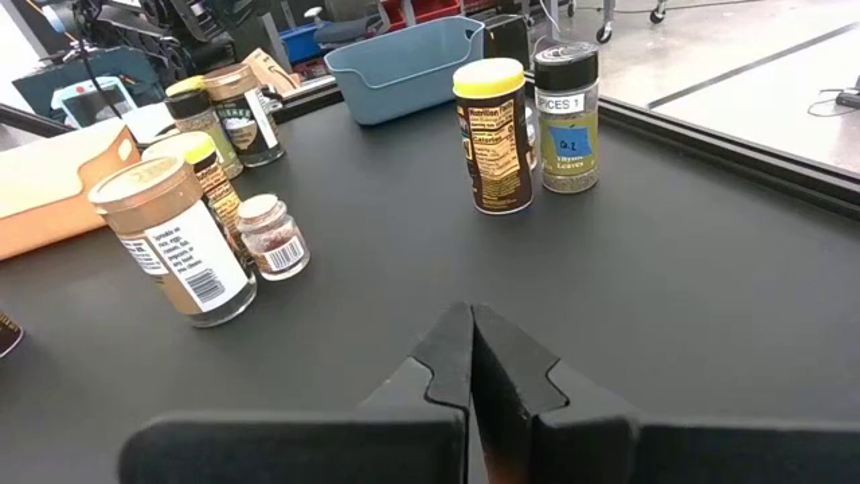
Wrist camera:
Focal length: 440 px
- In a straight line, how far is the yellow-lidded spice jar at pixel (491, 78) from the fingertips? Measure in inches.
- 8.7 inches
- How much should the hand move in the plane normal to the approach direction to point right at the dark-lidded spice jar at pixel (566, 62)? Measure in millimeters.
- Right: 78 millimeters, up: 67 millimeters
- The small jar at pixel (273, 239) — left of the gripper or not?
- Yes
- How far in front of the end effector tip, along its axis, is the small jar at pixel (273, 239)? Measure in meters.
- 0.204 meters
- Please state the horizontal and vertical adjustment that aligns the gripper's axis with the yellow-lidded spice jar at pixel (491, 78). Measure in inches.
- Right: 1.1 inches, up: 2.2 inches
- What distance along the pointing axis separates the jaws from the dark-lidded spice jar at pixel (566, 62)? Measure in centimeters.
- 21.4 centimeters
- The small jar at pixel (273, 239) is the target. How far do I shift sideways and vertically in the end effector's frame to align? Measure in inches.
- Left: 5.0 inches, down: 2.1 inches
